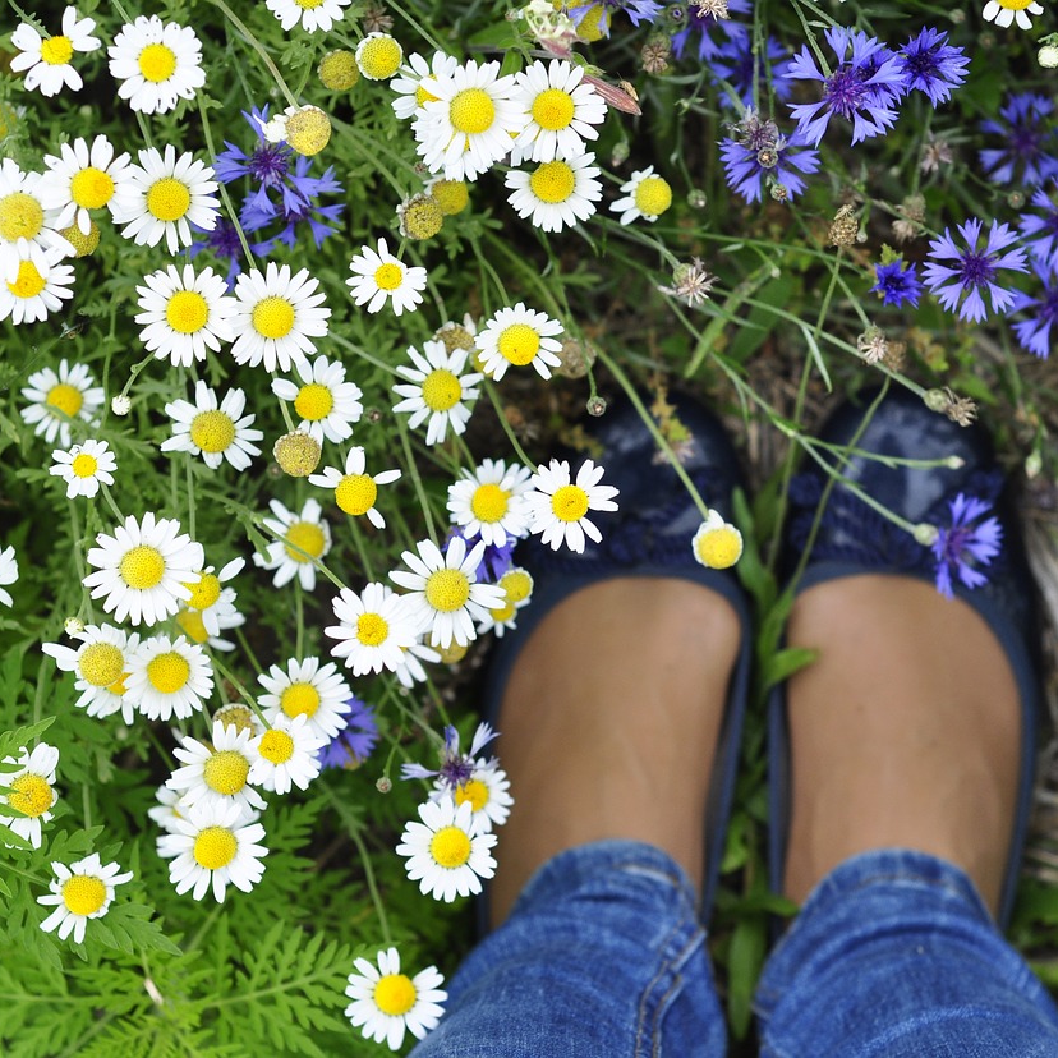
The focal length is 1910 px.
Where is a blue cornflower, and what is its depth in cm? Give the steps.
Position in the image: (849, 86)
Edges: (797, 120), (896, 54)
Size in the image = sqrt((896 - 797)^2 + (120 - 54)^2) = 119 px
Real size: about 3.6 cm
Distance = focal length * real size / size in the image = 1910 * 3.6 / 119 = 57.8 cm
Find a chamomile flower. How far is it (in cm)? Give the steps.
Position in the image: (467, 120)
Edges: (440, 174), (496, 63)
Size in the image = sqrt((496 - 440)^2 + (174 - 63)^2) = 124 px
Real size: about 3.7 cm
Distance = focal length * real size / size in the image = 1910 * 3.7 / 124 = 57.0 cm
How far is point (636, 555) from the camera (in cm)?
78.7
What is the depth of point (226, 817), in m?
0.590
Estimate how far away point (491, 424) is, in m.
0.756
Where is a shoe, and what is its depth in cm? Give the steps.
Position in the image: (911, 559)
Edges: (891, 391), (1004, 925)
Size in the image = sqrt((1004 - 891)^2 + (925 - 391)^2) = 546 px
Real size: about 22.4 cm
Distance = focal length * real size / size in the image = 1910 * 22.4 / 546 = 78.4 cm
